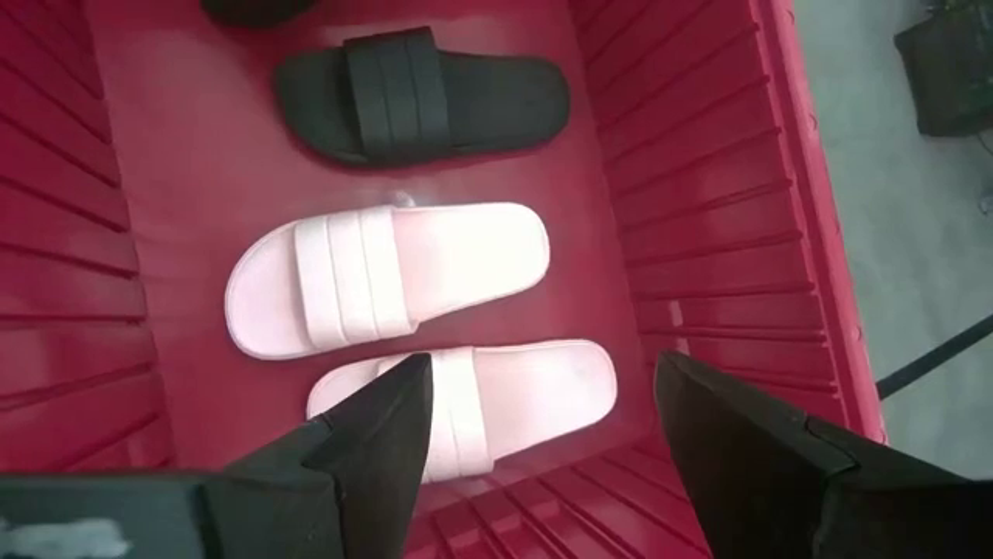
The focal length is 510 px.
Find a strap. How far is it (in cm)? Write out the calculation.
Pixel: (394, 61)
Edge pixels: (388, 34), (410, 162)
Span in pixels = √((410 − 388)² + (162 − 34)²) = 130 px
Real span ≈ 9.8 cm
Depth = focal length × real span ÷ span in pixels = 510 × 9.8 ÷ 130 = 38.4 cm
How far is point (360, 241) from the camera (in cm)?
35.8
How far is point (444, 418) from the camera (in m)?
0.368
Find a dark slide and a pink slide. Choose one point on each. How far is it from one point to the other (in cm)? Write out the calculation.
Dark slide: pixel (391, 103), depth ≈ 38.1 cm
Pink slide: pixel (352, 274), depth ≈ 35.4 cm
Offset across the image ≈ 13.1 cm
Depth offset = 38.1 − 35.4 = 2.7 cm
Straight-line distance = √(offset across the image² + depth offset²) = √(13.1² + 2.7²) = 13.4 cm
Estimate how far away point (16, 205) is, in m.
0.230
